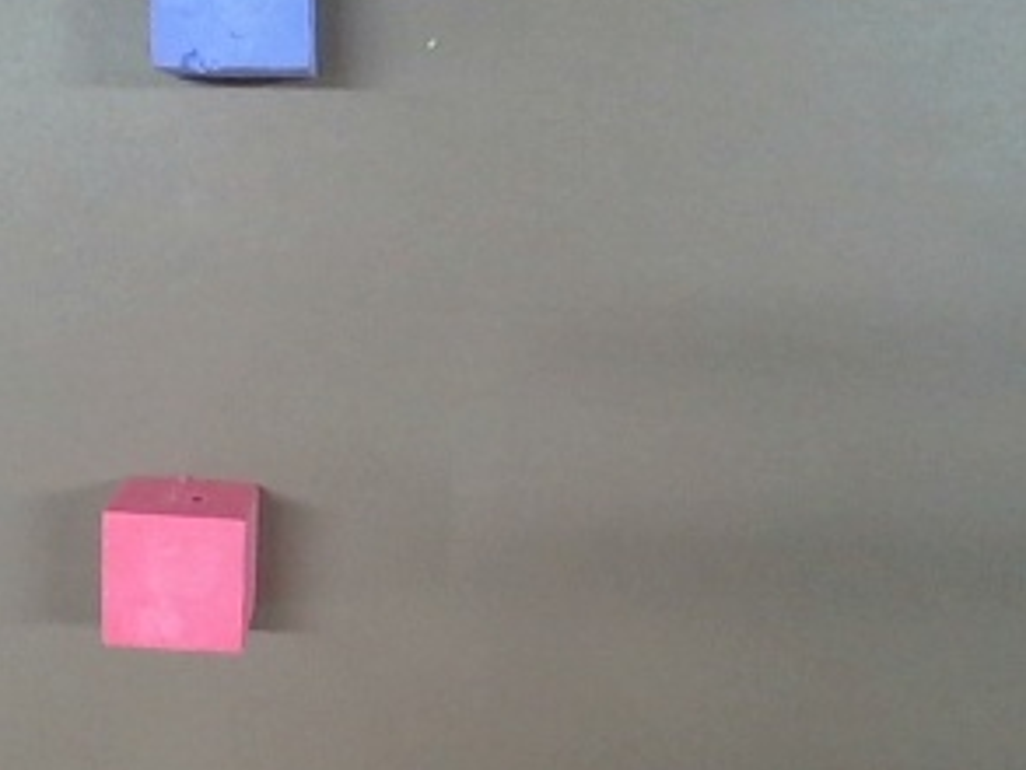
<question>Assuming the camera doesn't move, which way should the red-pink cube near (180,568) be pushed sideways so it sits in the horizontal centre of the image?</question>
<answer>Right</answer>
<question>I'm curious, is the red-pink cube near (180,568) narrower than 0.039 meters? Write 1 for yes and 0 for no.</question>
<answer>0</answer>
